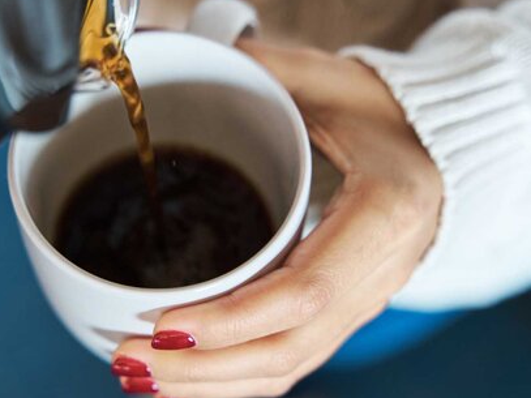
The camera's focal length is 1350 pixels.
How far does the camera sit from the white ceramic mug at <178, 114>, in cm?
42.8 cm
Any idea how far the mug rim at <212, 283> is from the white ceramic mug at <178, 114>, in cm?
8.9 cm
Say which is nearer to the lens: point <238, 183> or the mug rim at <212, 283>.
The mug rim at <212, 283>
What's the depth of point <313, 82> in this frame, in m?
0.430 m
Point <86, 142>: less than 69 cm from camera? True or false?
True
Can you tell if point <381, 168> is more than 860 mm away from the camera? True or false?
False
